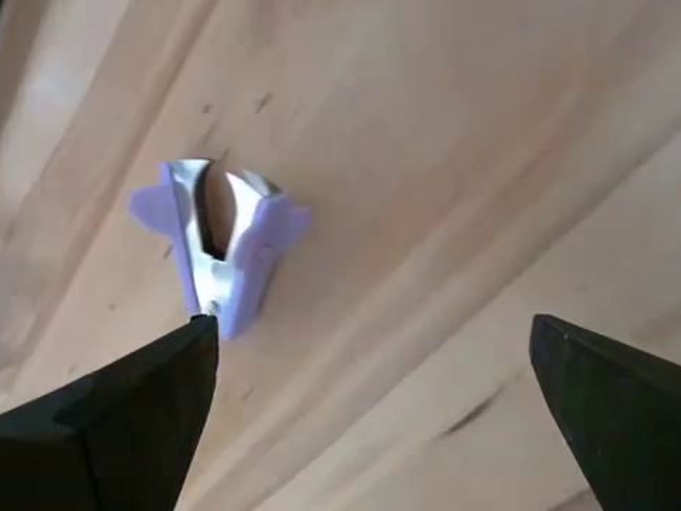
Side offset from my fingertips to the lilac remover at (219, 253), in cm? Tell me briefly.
Maybe 5 cm to the left.
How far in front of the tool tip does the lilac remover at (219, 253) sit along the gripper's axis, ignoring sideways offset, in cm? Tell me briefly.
The lilac remover at (219, 253): 3 cm.
